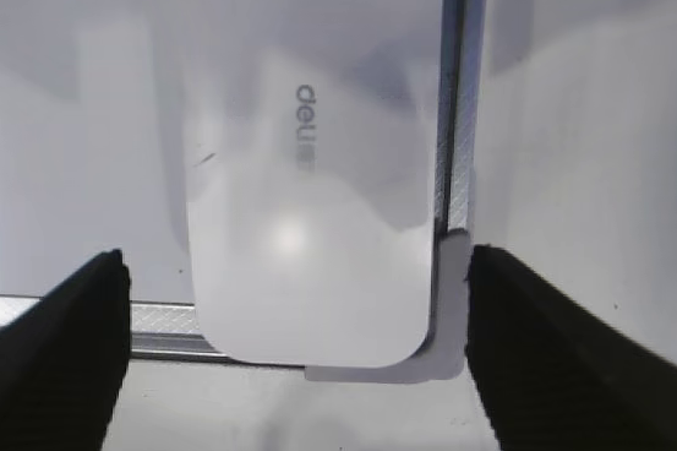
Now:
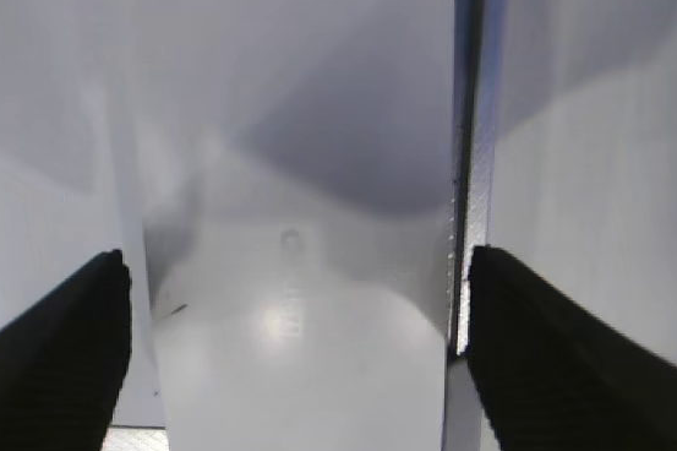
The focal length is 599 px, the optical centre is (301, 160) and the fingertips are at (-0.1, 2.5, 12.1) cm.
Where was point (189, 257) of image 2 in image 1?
[214, 105]
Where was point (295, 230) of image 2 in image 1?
[308, 85]
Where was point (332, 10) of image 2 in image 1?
out of view
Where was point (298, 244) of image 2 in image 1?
[310, 94]
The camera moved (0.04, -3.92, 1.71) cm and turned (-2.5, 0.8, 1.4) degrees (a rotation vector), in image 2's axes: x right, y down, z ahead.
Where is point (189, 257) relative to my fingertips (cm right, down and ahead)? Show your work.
Same point in image 1: (214, 105)
Lens distortion: small
Corrected for the turn = (214, 105) rotated by (2.5, -0.8, -1.4) degrees = (203, 81)
Shift in y = 81 − 257 = -176 px
Pixels from centre = 81 − 160 = -79 px
Depth = (focal length × move down − pixels from centre × move ahead) ÷ shift = (599 × (-3.92) − (-79) × 1.71) ÷ (-176) = (-2348.08 − (-135.09)) ÷ (-176) = -2212.99 ÷ (-176) = 12.6 cm
Right of the camera = (x − centre x) × depth ÷ focal length = (189 − 301) × 12.6 ÷ 599 = -2.4 cm
Down from the camera = (y − centre y) × depth ÷ focal length = (257 − 160) × 12.6 ÷ 599 = 2.0 cm
From the fingertips = (right, down, depth) − fingertips = (-2.4, 2.0, 12.6) − (-0.1, 2.5, 12.1) = (-2.3, -0.5, 0.5) cm
Between the fingers? maybe
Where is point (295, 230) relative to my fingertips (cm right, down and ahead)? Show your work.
Same point in image 1: (308, 85)
Lens distortion: small
Corrected for the turn = (308, 85) rotated by (2.5, -0.8, -1.4) degrees = (297, 58)
Shift in y = 58 − 230 = -172 px
Pixels from centre = 58 − 160 = -102 px
Depth = (focal length × move down − pixels from centre × move ahead) ÷ shift = (599 × (-3.92) − (-102) × 1.71) ÷ (-172) = (-2348.08 − (-174.42)) ÷ (-172) = -2173.66 ÷ (-172) = 12.6 cm
Right of the camera = (x − centre x) × depth ÷ focal length = (295 − 301) × 12.6 ÷ 599 = -0.1 cm
Down from the camera = (y − centre y) × depth ÷ focal length = (230 − 160) × 12.6 ÷ 599 = 1.5 cm
From the fingertips = (right, down, depth) − fingertips = (-0.1, 1.5, 12.6) − (-0.1, 2.5, 12.1) = (0.0, -1.0, 0.5) cm
Between the fingers? maybe
